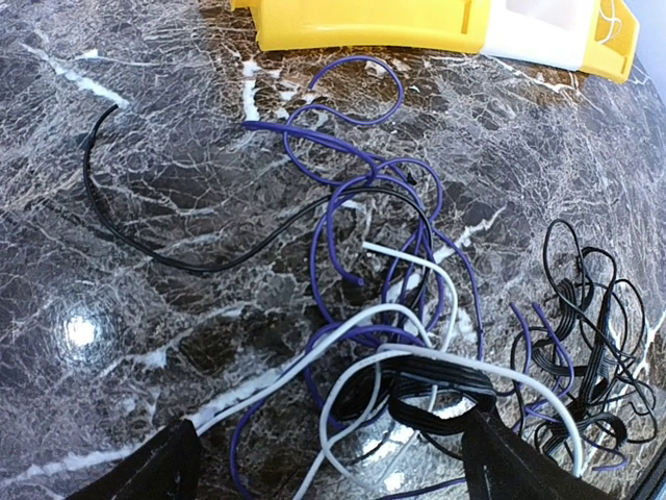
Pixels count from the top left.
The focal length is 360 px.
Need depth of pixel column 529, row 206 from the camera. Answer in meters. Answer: The camera is 0.177m from pixel column 529, row 206.
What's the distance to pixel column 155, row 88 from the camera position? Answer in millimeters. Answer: Roughly 131mm.
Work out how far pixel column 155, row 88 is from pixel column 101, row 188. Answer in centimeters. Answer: Just about 5.0cm.
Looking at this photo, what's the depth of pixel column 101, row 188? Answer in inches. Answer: Close to 4.5in.
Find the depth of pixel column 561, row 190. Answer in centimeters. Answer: I'd estimate 19.1cm.
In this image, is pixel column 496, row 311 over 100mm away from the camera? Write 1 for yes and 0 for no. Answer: 1
